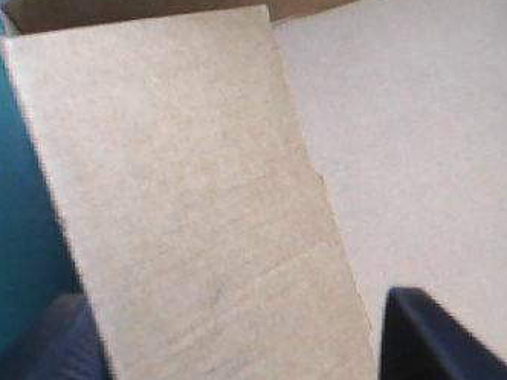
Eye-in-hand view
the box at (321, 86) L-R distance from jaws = 35 millimetres right
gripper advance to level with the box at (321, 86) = 196 millimetres
